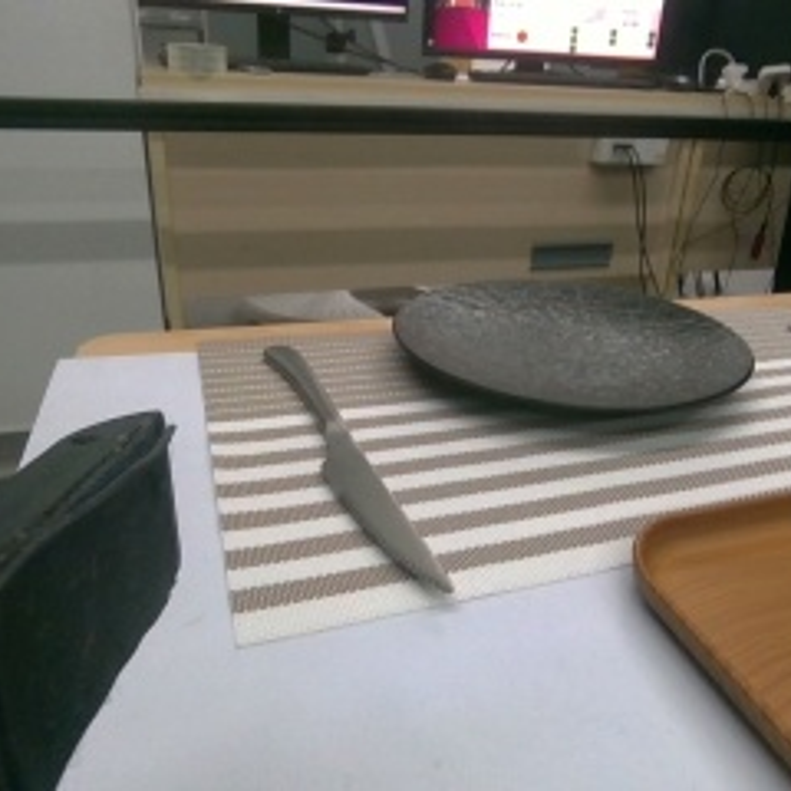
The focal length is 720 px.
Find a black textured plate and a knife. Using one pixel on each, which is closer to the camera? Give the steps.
Black textured plate: at (588, 347), depth ≈ 44.1 cm
Knife: at (351, 476), depth ≈ 30.1 cm
Comparison: 30.1 < 44.1
Answer: knife
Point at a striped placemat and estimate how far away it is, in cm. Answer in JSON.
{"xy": [528, 489], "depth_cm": 30.5}
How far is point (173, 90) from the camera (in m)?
1.22
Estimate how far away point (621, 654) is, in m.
0.22
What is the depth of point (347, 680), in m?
0.21
